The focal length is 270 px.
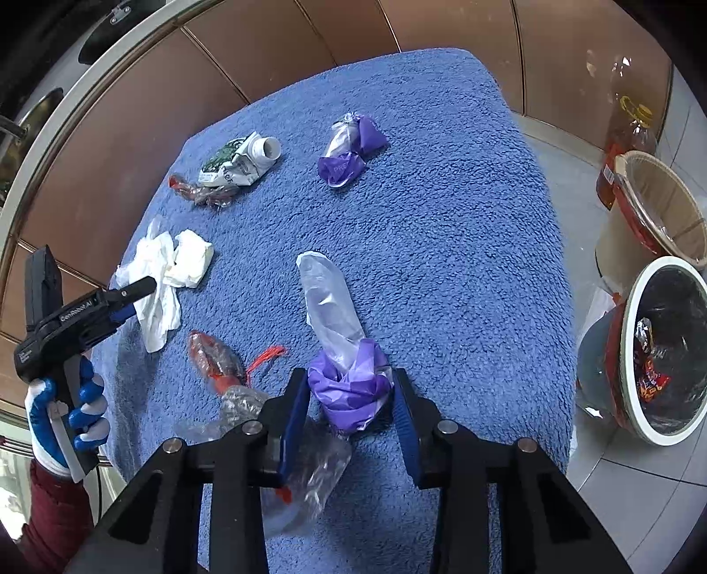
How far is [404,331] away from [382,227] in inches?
2.35

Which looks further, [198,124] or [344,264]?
[198,124]

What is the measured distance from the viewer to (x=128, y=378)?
20.3 cm

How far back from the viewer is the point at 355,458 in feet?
0.37

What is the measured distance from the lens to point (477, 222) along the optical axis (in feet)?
0.40

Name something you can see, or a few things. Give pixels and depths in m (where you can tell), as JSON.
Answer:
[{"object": "worktop", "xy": [442, 265], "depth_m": 0.122}, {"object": "purple wrapper", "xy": [349, 389], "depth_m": 0.102}, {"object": "bin", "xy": [663, 353]}]

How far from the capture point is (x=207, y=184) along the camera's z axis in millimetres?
212

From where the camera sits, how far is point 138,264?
249mm

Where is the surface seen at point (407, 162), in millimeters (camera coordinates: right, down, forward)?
(37, -92, 154)

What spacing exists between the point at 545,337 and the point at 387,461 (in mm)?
87

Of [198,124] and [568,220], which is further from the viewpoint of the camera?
[568,220]

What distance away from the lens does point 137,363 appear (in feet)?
0.67

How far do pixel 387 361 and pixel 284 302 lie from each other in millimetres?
68

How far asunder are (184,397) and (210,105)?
61.4cm

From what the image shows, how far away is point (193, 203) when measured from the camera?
259mm

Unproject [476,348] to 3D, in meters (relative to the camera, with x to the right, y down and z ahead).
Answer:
(0.052, 0.017, 0.103)

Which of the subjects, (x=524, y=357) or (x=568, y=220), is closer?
(x=524, y=357)

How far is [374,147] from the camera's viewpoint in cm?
17.0
